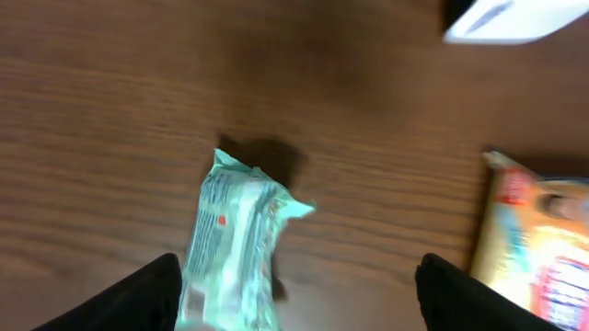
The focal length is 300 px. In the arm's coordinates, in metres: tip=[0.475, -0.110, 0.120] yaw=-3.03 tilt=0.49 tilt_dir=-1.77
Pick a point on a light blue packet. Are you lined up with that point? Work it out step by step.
Light blue packet: pixel (248, 206)
Spot straight below the gripper: (268, 214)
Error right in the image ≈ -0.014 m
Error up in the image ≈ 0.013 m
Image right, in the arm's axes = (cos(yaw), sin(yaw)) = (cos(-3.03), sin(-3.03)) = (-0.994, -0.111)
Image up, in the arm's axes = (-sin(yaw), cos(yaw)) = (0.111, -0.994)
Move = error right · image right + error up · image up = -0.014 · (-0.994, -0.111) + 0.013 · (0.111, -0.994) = (0.015, -0.011) m
Goal = tip + move = (0.475, -0.110) + (0.015, -0.011) = (0.490, -0.121) m
Distance to move = √(0.015² + (-0.011)²) = 0.019 m
Lined up (within 0.02 m)? 0.019 < 0.02, so yes
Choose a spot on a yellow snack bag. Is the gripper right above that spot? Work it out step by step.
Yellow snack bag: pixel (530, 263)
Spot straight below the gripper: (268, 214)
Error right in the image ≈ 0.172 m
Error up in the image ≈ -0.029 m
Image right, in the arm's axes = (cos(yaw), sin(yaw)) = (cos(-3.03), sin(-3.03)) = (-0.994, -0.111)
Image up, in the arm's axes = (-sin(yaw), cos(yaw)) = (0.111, -0.994)
Move = error right · image right + error up · image up = 0.172 · (-0.994, -0.111) + (-0.029) · (0.111, -0.994) = (-0.174, 0.010) m
Goal = tip + move = (0.475, -0.110) + (-0.174, 0.010) = (0.301, -0.100) m
Distance to move = √((-0.174)² + 0.010²) = 0.174 m
Lined up (within 0.02 m)? 0.174 ≥ 0.02, so no
